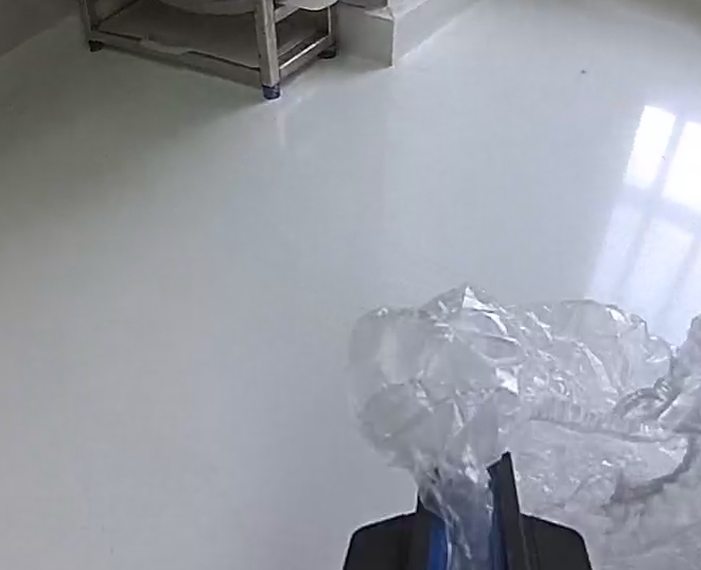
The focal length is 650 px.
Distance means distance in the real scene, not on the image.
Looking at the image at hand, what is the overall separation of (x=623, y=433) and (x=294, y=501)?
16.1 centimetres

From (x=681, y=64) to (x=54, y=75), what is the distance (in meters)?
0.539

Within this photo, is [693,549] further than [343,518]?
No

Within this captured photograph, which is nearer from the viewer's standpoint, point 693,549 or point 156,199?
point 693,549

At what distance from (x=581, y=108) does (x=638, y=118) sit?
4.3 centimetres

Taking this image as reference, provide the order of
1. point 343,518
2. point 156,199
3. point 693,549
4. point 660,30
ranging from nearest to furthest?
point 693,549
point 343,518
point 156,199
point 660,30

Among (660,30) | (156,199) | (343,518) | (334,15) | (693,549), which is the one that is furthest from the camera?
(660,30)

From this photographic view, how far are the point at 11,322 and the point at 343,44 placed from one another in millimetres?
314

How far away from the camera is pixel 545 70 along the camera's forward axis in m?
0.468

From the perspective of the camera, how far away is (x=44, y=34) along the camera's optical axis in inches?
19.07

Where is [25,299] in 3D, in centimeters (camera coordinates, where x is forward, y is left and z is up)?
(32.7, 18.0, -0.7)

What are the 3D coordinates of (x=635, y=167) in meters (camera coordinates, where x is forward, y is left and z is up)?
(0.382, -0.180, 0.077)

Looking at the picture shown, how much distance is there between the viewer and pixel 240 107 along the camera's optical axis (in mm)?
438

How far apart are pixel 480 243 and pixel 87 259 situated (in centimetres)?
21.8

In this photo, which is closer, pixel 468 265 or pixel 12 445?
pixel 12 445

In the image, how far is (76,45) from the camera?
515mm

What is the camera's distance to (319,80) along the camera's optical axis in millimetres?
460

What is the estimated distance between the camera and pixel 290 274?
32.9 centimetres

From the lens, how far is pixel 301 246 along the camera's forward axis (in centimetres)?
34.2

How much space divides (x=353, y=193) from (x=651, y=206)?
0.177 m

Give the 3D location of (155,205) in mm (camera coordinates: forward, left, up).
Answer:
(372, 117, 47)

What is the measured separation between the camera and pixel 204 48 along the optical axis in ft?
1.492

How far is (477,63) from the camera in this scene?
473 mm
